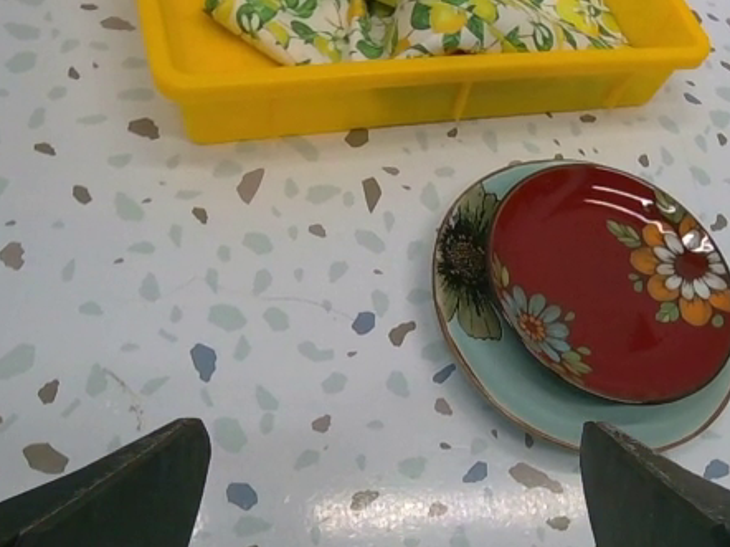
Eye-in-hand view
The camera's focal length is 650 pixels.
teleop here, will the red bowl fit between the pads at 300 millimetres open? yep
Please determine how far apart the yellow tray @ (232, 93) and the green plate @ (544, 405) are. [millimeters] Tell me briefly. It comes to 238 millimetres.
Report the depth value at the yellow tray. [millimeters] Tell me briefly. The depth is 345 millimetres.
